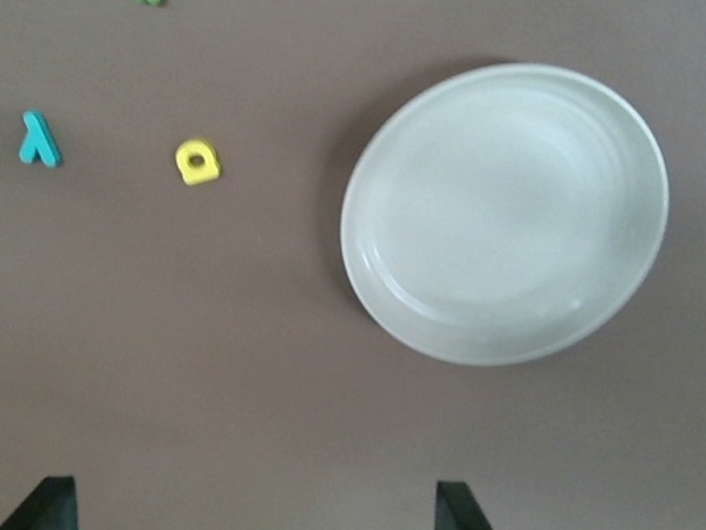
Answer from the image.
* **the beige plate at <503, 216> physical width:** 19.8 centimeters
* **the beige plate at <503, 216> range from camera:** 39.4 centimeters
